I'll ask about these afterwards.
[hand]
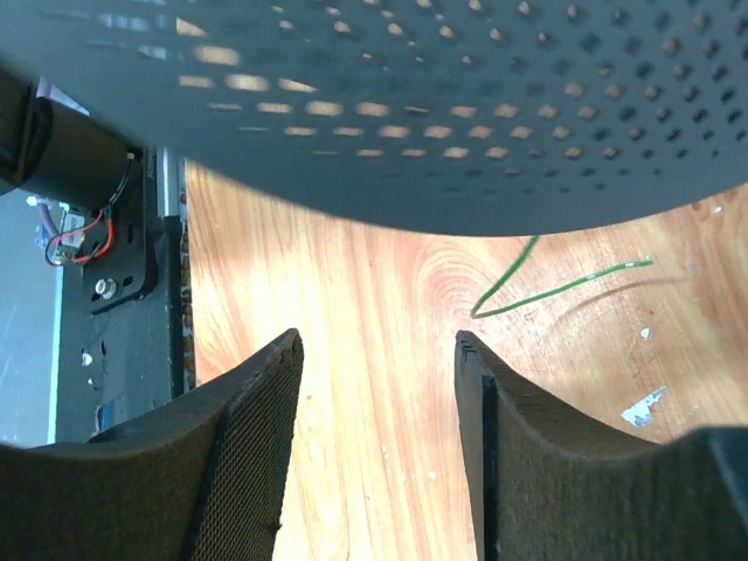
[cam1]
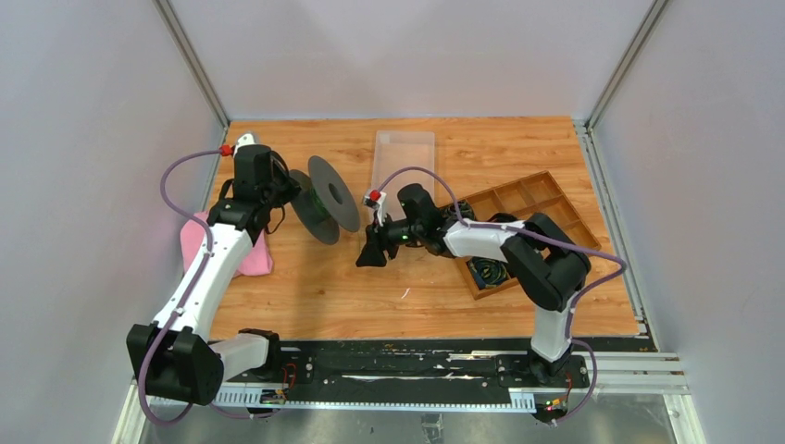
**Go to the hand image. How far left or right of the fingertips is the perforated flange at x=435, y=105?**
Right: 1.1 cm.

